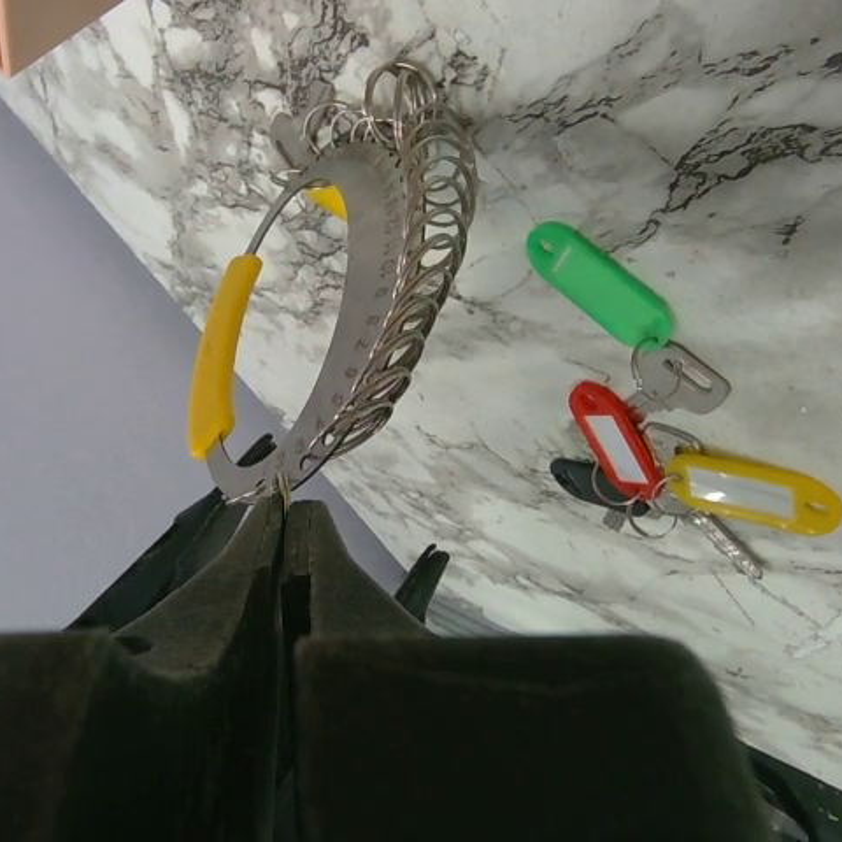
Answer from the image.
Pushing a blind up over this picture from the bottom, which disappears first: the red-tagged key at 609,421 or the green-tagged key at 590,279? the red-tagged key
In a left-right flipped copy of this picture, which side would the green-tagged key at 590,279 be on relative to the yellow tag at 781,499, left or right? right
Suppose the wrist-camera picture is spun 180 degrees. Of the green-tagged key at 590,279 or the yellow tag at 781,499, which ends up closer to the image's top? the yellow tag
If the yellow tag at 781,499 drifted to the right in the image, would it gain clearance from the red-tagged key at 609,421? yes
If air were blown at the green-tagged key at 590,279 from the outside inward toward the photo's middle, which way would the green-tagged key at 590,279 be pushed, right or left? left
